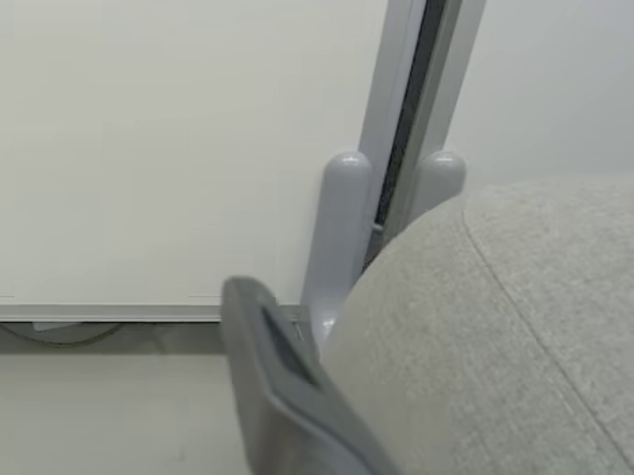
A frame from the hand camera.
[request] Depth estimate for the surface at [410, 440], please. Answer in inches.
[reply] 10.6 inches
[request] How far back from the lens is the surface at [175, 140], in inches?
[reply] 22.2 inches
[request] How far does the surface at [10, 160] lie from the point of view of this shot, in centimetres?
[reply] 53.0 centimetres
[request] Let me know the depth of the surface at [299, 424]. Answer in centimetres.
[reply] 8.0 centimetres
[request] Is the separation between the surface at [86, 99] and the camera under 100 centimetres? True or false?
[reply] true
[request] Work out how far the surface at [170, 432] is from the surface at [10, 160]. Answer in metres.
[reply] 0.295 metres
